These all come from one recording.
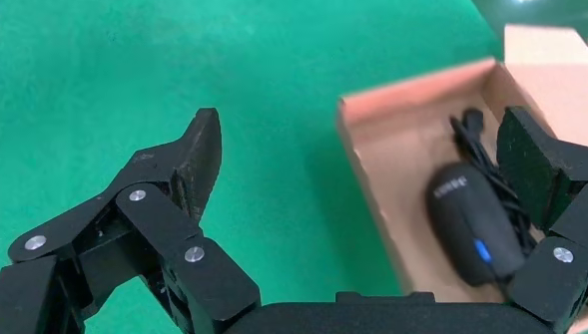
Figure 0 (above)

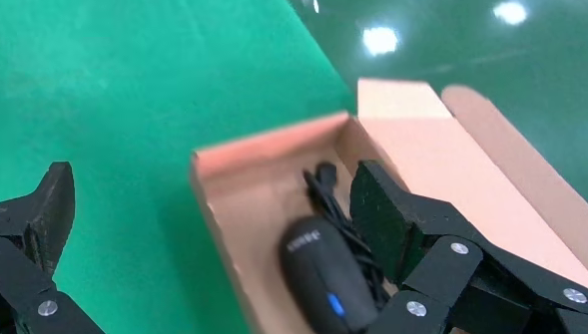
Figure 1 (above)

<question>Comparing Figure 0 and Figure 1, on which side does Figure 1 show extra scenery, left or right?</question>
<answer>right</answer>
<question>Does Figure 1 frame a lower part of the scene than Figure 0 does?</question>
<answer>no</answer>
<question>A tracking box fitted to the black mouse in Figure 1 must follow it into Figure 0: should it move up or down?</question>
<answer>up</answer>
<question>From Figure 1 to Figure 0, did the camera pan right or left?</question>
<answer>left</answer>
